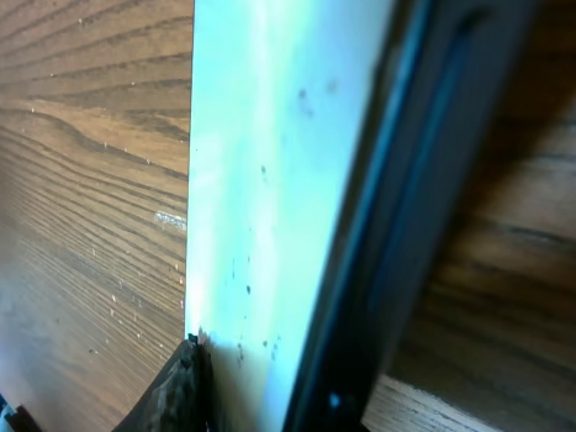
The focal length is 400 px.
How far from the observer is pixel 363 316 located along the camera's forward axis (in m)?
0.07

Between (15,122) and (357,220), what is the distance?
18.0 centimetres

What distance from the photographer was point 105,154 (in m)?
0.14

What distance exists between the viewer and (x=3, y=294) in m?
0.31

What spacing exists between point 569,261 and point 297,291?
0.04 meters

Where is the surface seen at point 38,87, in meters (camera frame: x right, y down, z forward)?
(-0.098, -0.051, 0.148)

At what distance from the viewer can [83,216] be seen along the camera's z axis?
0.532 feet

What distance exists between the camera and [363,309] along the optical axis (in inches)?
2.87

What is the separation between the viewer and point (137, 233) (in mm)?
139

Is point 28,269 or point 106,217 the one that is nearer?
point 106,217

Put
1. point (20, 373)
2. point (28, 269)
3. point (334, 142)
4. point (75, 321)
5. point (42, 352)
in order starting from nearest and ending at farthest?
point (334, 142)
point (75, 321)
point (28, 269)
point (42, 352)
point (20, 373)

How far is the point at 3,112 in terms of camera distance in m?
0.18

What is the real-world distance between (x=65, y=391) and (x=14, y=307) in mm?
80

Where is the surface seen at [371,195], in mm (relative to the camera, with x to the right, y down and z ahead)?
(13, -3, 65)

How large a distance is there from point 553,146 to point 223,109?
5.9 cm

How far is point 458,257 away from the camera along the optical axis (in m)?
0.07

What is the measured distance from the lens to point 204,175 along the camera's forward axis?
0.318ft

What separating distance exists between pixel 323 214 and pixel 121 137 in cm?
8.6

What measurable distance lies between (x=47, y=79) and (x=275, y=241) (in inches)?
4.84

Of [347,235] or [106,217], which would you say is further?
[106,217]

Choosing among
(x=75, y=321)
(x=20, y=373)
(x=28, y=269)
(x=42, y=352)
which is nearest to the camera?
(x=75, y=321)

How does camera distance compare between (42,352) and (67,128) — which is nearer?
(67,128)

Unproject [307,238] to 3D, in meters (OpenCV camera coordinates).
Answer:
(0.003, 0.004, 0.072)
